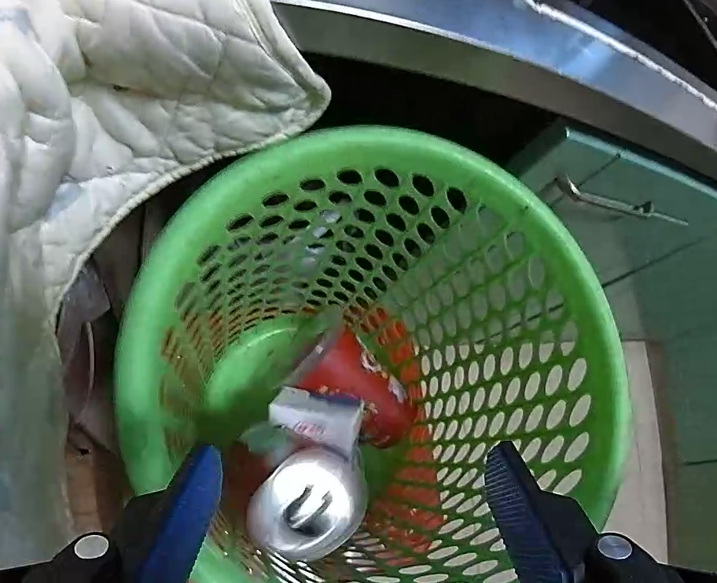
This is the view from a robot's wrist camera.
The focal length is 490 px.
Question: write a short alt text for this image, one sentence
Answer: A gripper reaches over a green perforated basket holding a silver can and a few other discarded items.

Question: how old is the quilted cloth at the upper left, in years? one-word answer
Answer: Unknown

Question: In this photo, does the spot at pixel (289, 335) lie less than 260 millimeters from the point the shot was taken from?
Answer: No.

Question: Find the depth of the spot at pixel (2, 321). I need it in mm.
Answer: 171

Question: Would the red cup at (357, 386) be farther from the viewpoint than the spot at pixel (170, 133)?
Answer: Yes.

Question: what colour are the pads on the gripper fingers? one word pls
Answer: Blue

